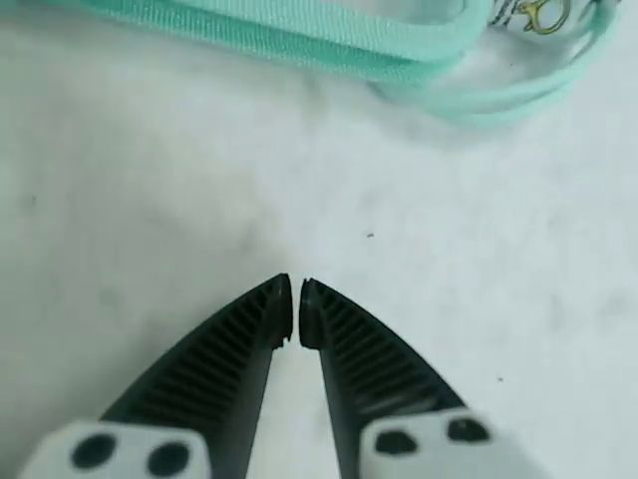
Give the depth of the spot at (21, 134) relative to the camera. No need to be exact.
The camera sees the spot at (21, 134) at a depth of 6in.
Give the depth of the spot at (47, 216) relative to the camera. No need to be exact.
The camera sees the spot at (47, 216) at a depth of 6in.
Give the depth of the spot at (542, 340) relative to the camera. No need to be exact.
The camera sees the spot at (542, 340) at a depth of 6in.
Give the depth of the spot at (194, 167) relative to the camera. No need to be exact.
The camera sees the spot at (194, 167) at a depth of 6in.
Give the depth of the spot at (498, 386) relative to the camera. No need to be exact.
The camera sees the spot at (498, 386) at a depth of 6in.
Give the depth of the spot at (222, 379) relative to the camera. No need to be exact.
The camera sees the spot at (222, 379) at a depth of 4in.
